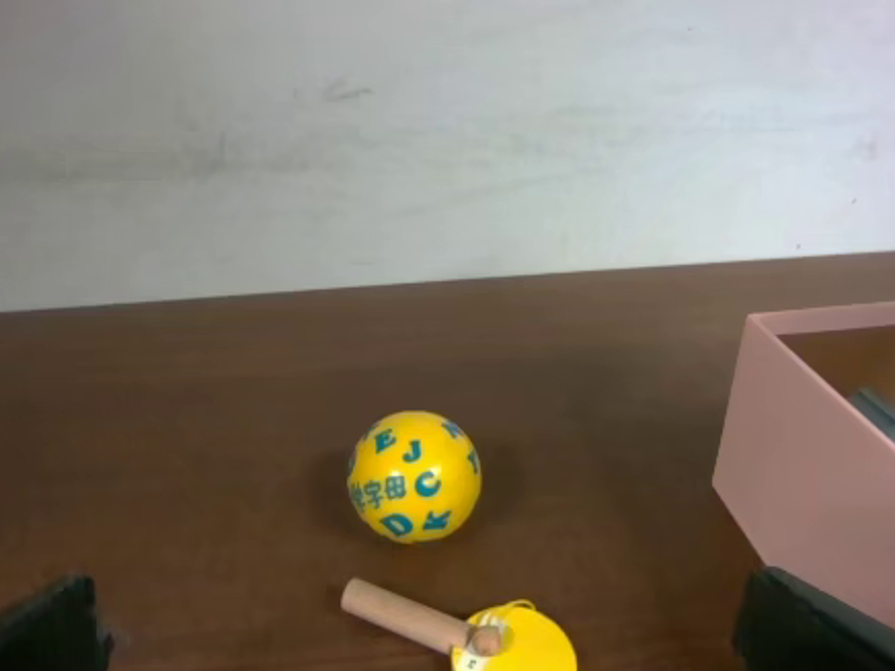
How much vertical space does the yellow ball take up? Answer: 5.3 centimeters
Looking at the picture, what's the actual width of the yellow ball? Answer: 6.5 centimeters
